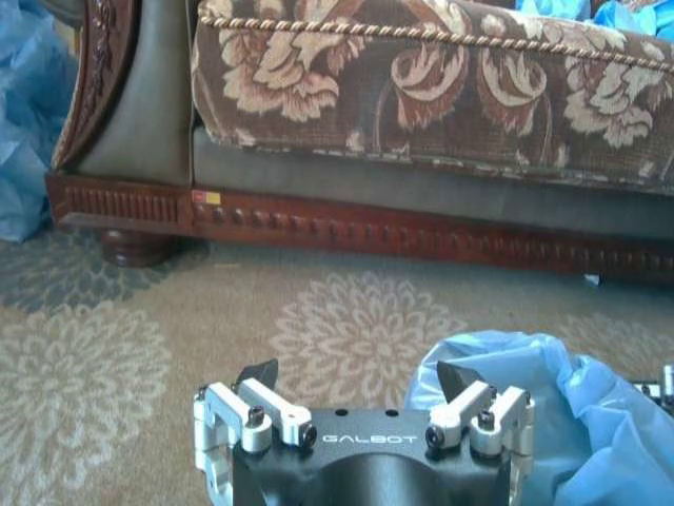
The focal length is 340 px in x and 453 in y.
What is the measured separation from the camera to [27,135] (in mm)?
789

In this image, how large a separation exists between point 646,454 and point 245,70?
583mm

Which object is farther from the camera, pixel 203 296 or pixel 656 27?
pixel 656 27

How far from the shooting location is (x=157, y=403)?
1.732 feet

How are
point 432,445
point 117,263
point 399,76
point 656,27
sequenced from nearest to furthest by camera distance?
point 432,445 → point 399,76 → point 117,263 → point 656,27

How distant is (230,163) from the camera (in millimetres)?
683

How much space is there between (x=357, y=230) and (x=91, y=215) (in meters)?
0.54

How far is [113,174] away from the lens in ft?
2.18

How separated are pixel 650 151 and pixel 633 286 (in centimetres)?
49.5

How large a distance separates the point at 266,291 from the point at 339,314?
16.8cm

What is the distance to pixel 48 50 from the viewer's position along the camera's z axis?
848 millimetres

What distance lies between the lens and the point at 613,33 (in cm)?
64.8

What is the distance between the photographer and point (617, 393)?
264 mm

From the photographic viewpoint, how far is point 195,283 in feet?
2.47

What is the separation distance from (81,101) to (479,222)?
0.81 meters

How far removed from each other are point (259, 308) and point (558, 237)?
2.310 ft

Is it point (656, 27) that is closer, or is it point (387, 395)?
point (387, 395)

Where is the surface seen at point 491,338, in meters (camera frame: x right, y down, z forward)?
(0.131, 0.054, 0.299)

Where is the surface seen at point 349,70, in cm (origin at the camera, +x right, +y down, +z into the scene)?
(1.2, -23.1, 56.8)

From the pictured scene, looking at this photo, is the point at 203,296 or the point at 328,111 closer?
the point at 328,111

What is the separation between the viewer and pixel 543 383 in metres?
0.28

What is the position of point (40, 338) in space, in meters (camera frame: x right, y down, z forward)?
(-0.515, 0.106, 0.581)

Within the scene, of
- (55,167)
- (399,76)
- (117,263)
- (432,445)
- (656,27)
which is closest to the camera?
(432,445)
